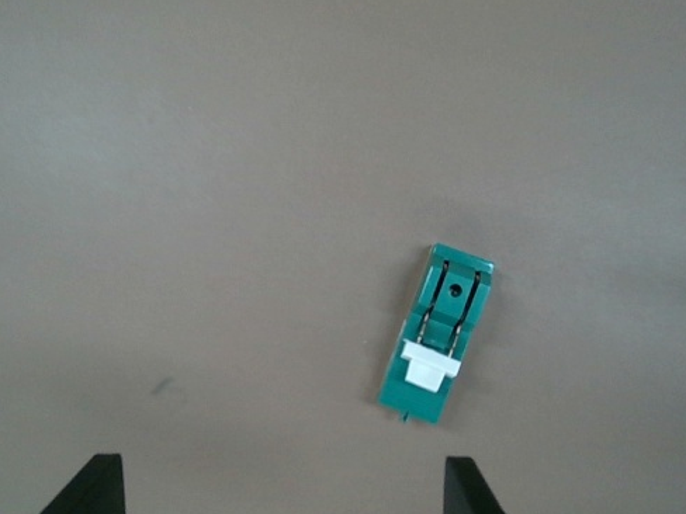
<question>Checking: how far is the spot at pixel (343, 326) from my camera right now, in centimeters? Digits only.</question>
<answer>40.8</answer>
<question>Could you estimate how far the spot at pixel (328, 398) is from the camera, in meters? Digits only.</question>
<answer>0.403</answer>
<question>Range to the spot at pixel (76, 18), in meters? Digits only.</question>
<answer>0.448</answer>
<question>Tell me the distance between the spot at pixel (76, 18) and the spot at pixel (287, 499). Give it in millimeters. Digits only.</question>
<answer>423</answer>
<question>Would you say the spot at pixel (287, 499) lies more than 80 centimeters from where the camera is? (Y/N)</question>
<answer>N</answer>
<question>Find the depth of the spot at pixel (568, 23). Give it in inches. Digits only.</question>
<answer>16.5</answer>
